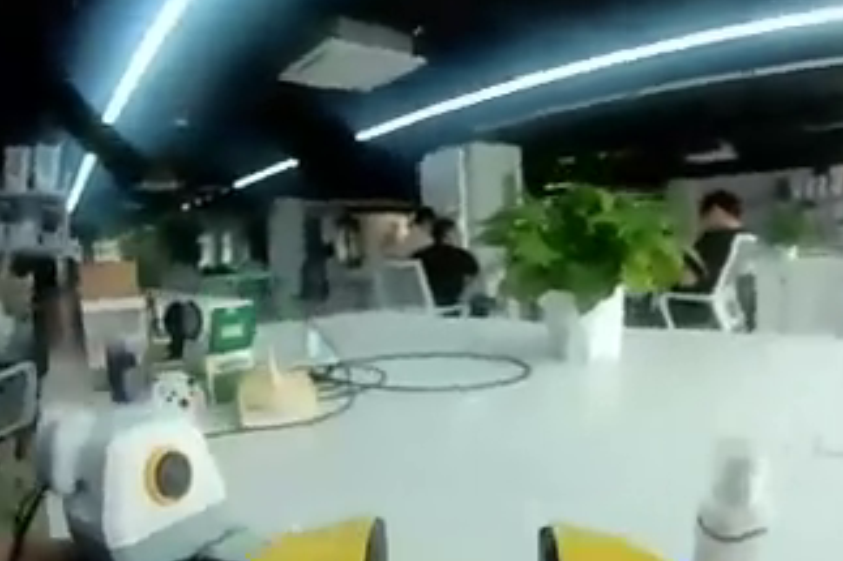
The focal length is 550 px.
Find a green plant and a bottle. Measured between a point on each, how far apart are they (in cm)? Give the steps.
Green plant: at (591, 243), depth: about 89.9 cm
Bottle: at (729, 517), depth: about 20.3 cm
Difference across the image: about 16.0 cm
Depth difference = 89.9 - 20.3 = 69.6 cm
Total distance = sqrt(difference across the image^2 + depth difference^2) = sqrt(16.0^2 + 69.6^2) = 71.4 cm
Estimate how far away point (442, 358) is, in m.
1.095
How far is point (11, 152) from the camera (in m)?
3.427
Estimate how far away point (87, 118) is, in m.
4.058
